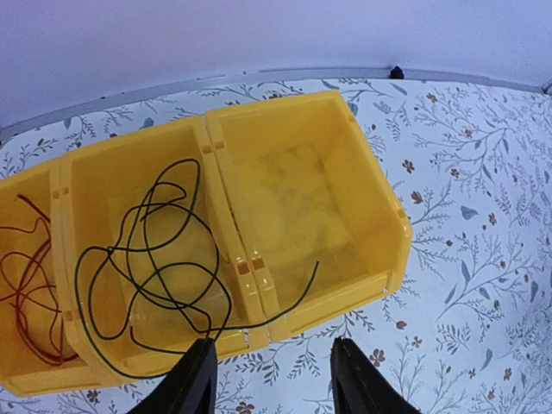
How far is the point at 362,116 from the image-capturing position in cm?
33.6

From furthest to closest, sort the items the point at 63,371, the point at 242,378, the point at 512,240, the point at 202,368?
the point at 512,240, the point at 242,378, the point at 63,371, the point at 202,368

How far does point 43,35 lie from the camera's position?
0.208 m

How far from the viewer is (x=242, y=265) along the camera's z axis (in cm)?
17.8

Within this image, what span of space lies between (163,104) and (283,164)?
6.11 inches

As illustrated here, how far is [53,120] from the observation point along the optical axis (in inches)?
11.83

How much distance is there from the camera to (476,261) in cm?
28.5

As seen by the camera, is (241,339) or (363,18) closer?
(241,339)

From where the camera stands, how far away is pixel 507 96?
42.5cm

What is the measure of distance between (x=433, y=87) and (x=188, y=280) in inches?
16.83

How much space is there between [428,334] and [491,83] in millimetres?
497

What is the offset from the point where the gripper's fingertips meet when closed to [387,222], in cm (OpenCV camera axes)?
(8.9, -3.6, 12.4)

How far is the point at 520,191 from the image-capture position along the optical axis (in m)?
0.337

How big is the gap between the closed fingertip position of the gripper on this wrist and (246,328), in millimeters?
100

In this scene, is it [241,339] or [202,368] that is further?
[241,339]

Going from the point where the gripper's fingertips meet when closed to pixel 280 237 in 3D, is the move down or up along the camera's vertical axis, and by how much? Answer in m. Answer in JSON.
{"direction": "up", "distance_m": 0.021}

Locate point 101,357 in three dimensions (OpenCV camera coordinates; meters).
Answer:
(-0.112, 0.101, 0.152)

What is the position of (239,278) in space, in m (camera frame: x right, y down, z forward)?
(-0.021, 0.046, 0.175)

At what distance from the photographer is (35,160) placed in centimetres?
26.3

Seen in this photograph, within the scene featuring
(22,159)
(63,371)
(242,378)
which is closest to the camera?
(63,371)

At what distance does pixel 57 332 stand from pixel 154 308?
0.105 m

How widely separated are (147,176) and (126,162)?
1.18 inches

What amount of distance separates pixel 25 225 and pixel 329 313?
29.2 cm

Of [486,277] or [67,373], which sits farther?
[486,277]

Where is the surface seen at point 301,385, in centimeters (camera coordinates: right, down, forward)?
(2.4, 15.8, 22.1)

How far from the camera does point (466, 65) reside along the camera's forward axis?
418 mm

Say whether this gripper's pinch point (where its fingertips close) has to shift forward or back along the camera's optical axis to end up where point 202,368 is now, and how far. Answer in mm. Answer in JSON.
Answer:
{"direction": "back", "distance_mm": 18}
